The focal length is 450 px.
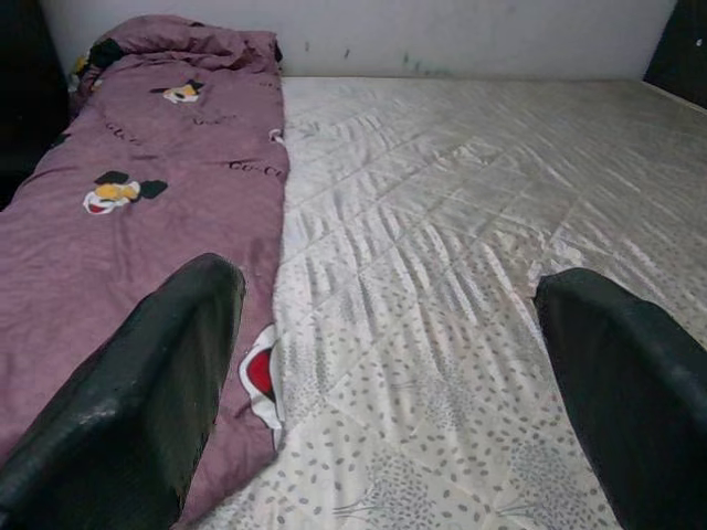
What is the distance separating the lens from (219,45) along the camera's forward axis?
1219 mm

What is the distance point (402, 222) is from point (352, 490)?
18.18 inches

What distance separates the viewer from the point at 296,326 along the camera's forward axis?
58.1 cm

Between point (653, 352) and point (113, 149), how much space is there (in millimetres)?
975

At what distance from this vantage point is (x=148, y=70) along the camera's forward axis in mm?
1182

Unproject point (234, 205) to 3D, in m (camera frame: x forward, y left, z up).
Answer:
(0.740, 0.193, 0.089)

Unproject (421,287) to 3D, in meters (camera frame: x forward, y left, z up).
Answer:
(0.652, -0.099, -0.039)

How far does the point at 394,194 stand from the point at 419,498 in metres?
0.55

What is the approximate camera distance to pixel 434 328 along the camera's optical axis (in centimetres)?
59.2

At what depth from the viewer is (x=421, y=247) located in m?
0.73

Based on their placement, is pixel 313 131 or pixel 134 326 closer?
pixel 134 326

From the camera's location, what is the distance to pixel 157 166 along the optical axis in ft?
2.72

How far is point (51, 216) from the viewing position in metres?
0.70

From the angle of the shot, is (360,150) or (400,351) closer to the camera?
(400,351)

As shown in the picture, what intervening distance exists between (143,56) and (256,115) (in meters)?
0.43

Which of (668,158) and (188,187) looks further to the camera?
(668,158)

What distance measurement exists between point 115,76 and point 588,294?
133.8 cm

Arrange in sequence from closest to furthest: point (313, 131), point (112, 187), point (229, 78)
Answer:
point (112, 187) → point (313, 131) → point (229, 78)

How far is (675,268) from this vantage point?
2.377 feet

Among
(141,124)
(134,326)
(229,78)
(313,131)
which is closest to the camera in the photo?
(134,326)

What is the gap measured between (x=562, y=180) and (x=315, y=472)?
786 mm

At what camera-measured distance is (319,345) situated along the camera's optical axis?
559 millimetres

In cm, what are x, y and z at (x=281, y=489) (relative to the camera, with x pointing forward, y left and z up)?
(42.1, 6.7, -21.4)
